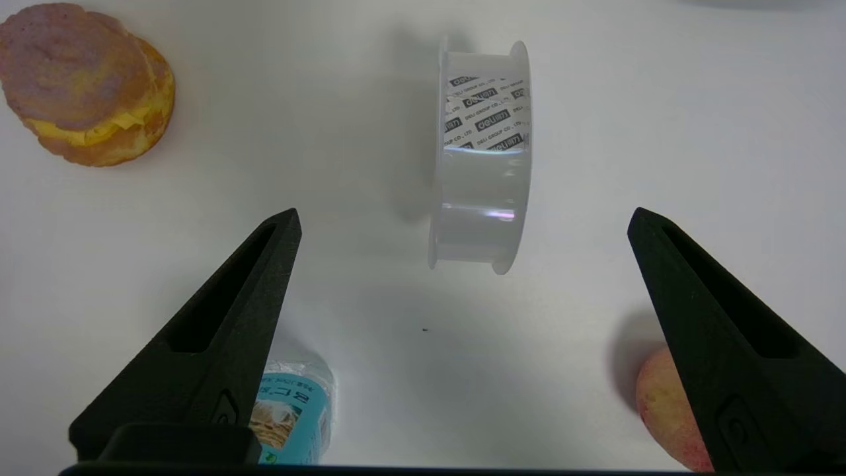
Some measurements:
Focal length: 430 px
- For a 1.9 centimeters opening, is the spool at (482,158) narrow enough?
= no
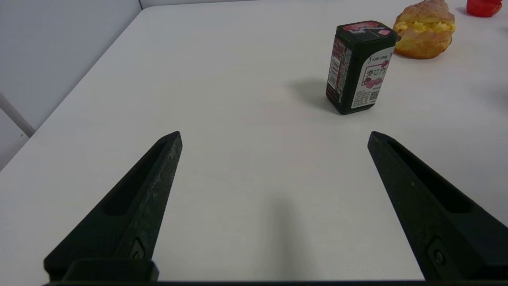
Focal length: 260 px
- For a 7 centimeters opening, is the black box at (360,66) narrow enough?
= yes
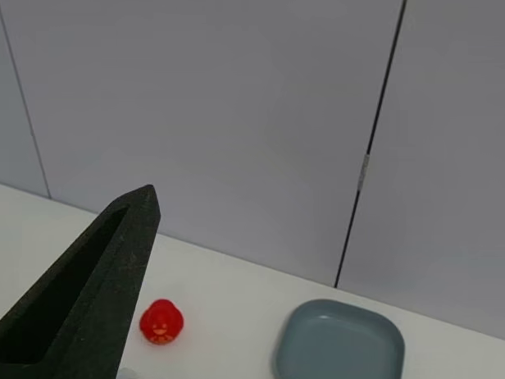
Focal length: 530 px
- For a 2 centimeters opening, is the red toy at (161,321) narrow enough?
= no
